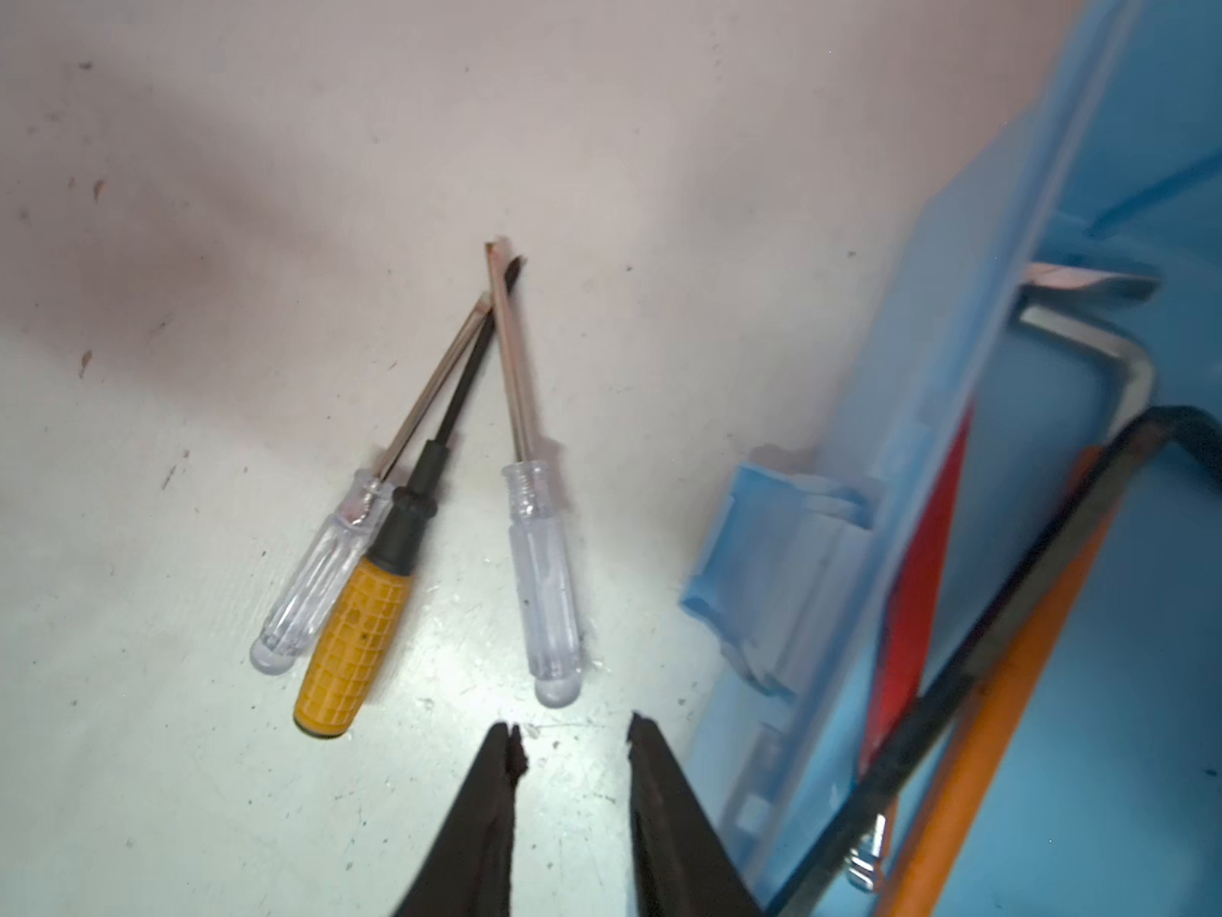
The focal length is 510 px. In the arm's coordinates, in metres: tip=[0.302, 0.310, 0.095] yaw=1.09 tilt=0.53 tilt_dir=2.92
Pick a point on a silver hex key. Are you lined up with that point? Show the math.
Silver hex key: at (1098, 338)
Spot straight below the gripper: (593, 625)
Error right in the picture ≈ 0.148 m
Error up in the picture ≈ 0.084 m
Picture right, in the arm's axes = (cos(yaw), sin(yaw)) = (cos(1.09), sin(1.09)) = (0.462, 0.887)
Picture up, in the arm's axes = (-sin(yaw), cos(yaw)) = (-0.887, 0.462)
Move = error right × picture right + error up × picture up = 0.148 × (0.462, 0.887) + 0.084 × (-0.887, 0.462) = (-0.006, 0.170) m
Target = tip + move = (0.302, 0.310) + (-0.006, 0.170) = (0.296, 0.480) m
Length of the move = √((-0.006)² + 0.170²) = 0.170 m
Lined up (within 0.02 m)? 0.170 ≥ 0.02, so no
